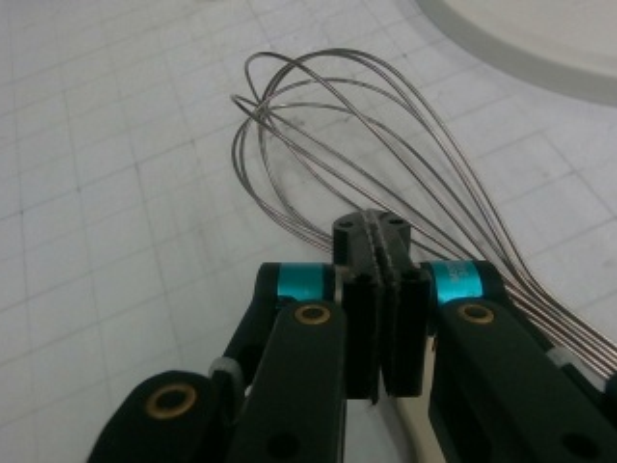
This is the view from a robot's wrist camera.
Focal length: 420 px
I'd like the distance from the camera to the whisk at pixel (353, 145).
Somewhere near 15.6 centimetres.
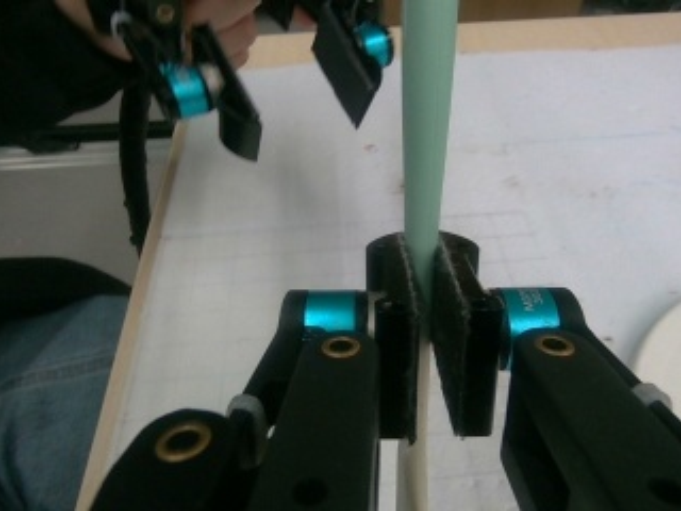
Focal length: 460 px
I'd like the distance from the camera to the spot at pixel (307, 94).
Somewhere near 40.1 centimetres.
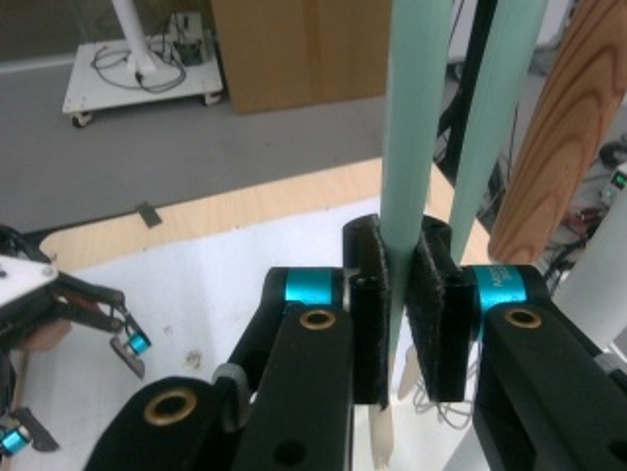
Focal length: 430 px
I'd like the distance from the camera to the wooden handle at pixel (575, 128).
Somewhere near 11.0 centimetres.
